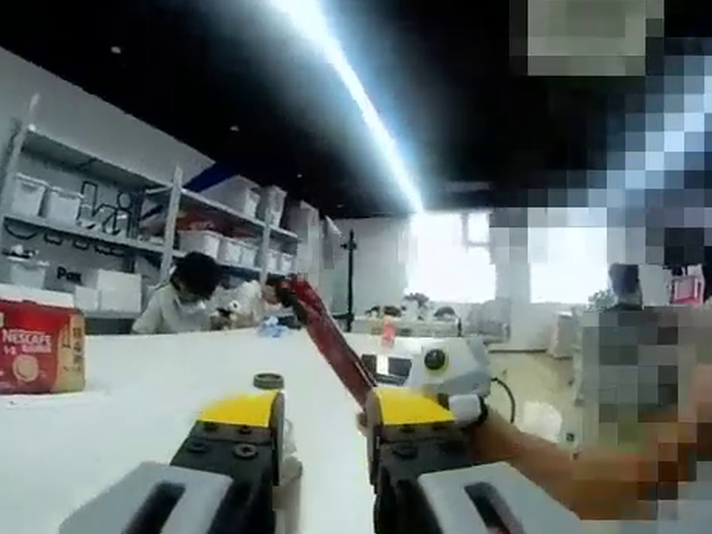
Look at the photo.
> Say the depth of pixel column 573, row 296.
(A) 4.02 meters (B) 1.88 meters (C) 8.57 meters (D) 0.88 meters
(A)
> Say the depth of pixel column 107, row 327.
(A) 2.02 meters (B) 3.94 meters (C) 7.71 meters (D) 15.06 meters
(A)
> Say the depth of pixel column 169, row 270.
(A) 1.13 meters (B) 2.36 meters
(B)
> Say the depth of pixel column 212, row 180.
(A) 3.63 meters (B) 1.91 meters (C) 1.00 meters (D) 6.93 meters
(A)
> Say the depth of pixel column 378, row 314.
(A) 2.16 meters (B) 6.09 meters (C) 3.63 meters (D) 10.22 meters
(C)
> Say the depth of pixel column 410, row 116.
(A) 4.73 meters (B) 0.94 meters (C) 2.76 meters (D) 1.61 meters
(C)
